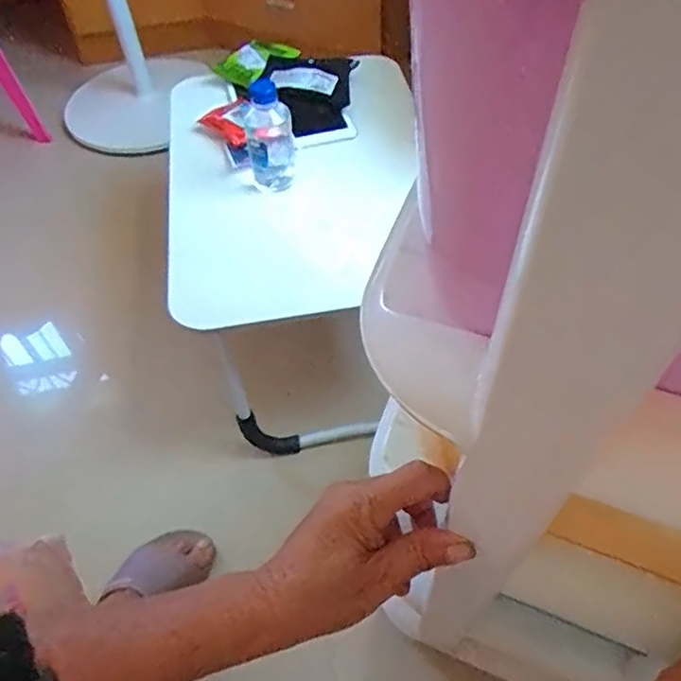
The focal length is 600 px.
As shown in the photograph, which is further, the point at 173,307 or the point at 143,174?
the point at 143,174

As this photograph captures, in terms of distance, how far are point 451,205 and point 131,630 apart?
0.247 metres

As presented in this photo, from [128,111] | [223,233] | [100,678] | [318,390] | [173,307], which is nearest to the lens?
[100,678]

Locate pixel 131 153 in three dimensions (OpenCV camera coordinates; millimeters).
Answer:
(-474, -425, 1361)

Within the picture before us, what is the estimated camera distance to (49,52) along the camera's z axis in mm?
1416

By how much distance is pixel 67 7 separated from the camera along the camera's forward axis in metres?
1.296

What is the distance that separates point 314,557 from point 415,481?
65 millimetres

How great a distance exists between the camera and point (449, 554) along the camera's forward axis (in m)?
0.319

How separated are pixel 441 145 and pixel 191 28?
1.447 meters

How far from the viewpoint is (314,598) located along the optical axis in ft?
0.990

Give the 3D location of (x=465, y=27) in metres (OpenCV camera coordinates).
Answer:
(0.035, -0.087, 0.167)

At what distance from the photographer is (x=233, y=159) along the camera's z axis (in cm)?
82.8

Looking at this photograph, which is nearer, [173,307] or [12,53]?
[173,307]

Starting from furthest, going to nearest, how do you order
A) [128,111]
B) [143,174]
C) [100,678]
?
[143,174], [128,111], [100,678]

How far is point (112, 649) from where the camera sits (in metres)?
0.279

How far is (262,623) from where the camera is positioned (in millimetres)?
297

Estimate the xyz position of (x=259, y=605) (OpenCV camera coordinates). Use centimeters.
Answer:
(-4.0, 13.3, 29.9)

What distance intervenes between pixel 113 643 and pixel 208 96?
0.841m

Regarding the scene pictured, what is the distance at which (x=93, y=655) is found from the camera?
0.908 ft

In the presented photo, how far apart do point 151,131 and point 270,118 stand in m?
0.707

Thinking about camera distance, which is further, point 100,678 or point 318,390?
point 318,390

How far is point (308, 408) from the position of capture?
0.987m

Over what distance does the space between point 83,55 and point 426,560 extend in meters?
1.567
